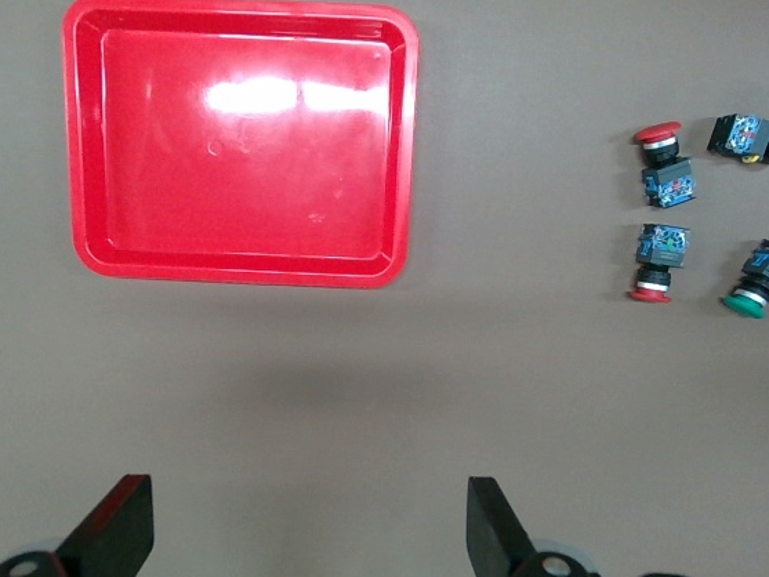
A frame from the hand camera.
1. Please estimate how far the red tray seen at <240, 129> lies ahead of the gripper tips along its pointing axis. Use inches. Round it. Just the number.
15
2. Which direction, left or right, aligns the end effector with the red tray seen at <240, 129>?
left
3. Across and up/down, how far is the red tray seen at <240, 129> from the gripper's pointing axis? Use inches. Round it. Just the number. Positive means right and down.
[-4, -7]
